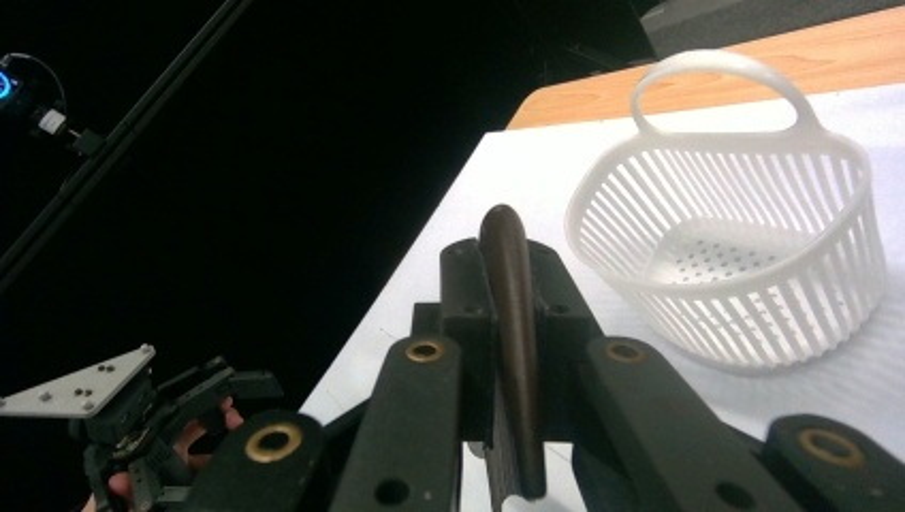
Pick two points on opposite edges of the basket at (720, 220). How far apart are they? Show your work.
Actual size ≈ 14.8 cm
Edges: (636, 124), (855, 330)
Size in pixels = sqrt((855 - 636)^2 + (330 - 124)^2) = 301 px
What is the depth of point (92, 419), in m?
0.312
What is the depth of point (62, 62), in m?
0.870
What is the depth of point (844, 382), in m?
0.220
